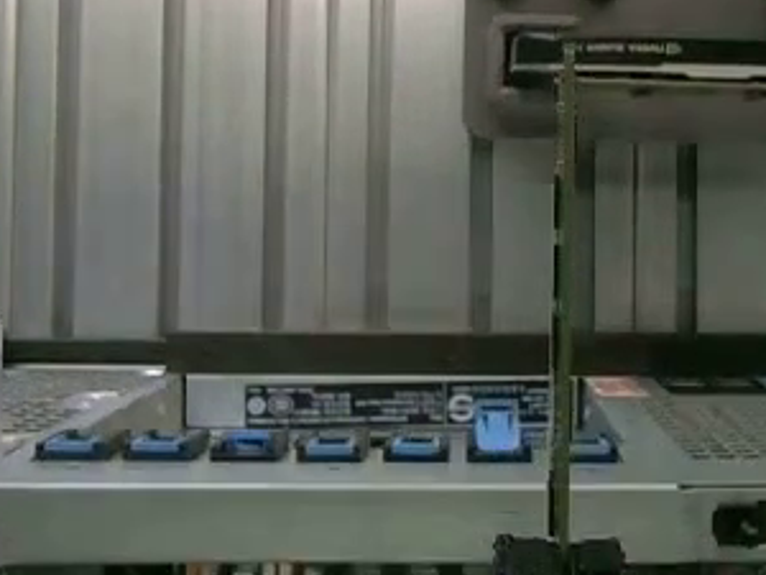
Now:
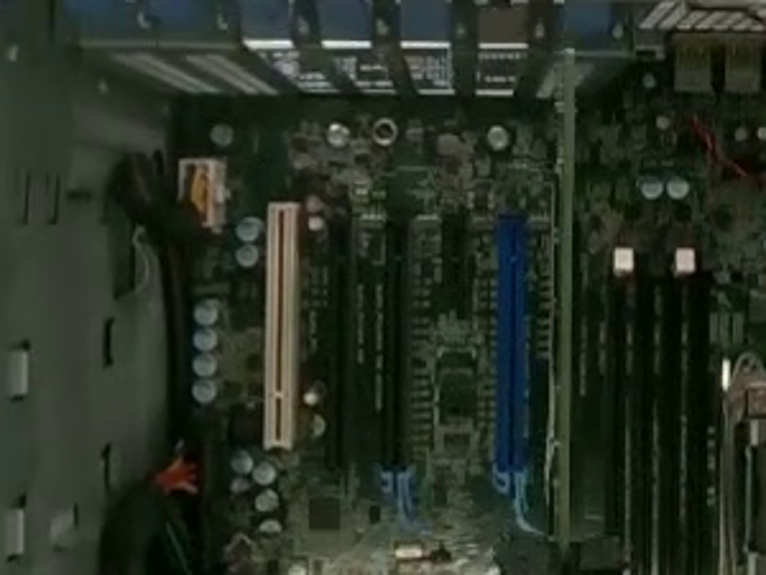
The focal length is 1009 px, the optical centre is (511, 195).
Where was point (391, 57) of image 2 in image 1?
hidden
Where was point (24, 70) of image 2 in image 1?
out of view
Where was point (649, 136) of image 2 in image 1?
hidden
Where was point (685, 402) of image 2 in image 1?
out of view
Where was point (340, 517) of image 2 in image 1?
out of view
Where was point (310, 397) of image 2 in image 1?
out of view
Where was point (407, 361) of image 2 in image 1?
out of view
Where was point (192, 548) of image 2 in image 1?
out of view
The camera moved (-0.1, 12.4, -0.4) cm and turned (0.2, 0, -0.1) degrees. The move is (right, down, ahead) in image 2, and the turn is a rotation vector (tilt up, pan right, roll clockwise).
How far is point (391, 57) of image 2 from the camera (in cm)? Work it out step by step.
Same point in image 1: hidden, so can't triangulate
Depth ≈ 28.3 cm
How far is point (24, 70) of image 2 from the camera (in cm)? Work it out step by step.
Same point in image 1: out of view, so can't triangulate
Depth ≈ 24.4 cm
